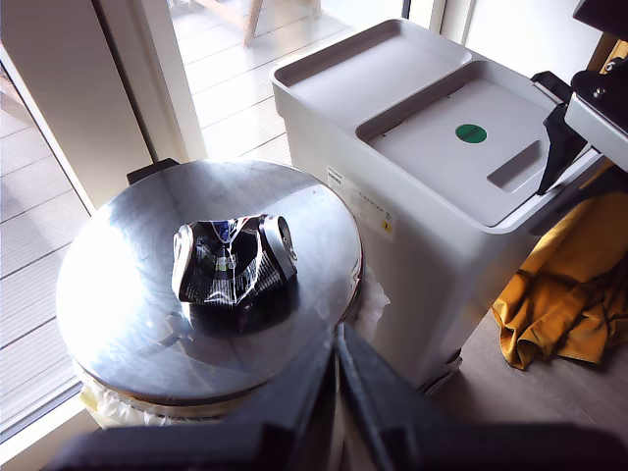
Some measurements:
Does pixel (410,327) sit beyond the 42 in mark from the camera?
Answer: no
Find a round glossy tabletop. Give the pixel, then the depth in inches. Don't guess: give "absent" if it isn't shown.
Answer: (129,293), 15.7 in
Tell me the distance from the camera to the crumpled yellow cloth. Don't guess: give "absent" if it isn't shown.
Answer: 44.1 in
depth check: pixel (488,319) vs pixel (244,286), which is farther
Answer: pixel (488,319)
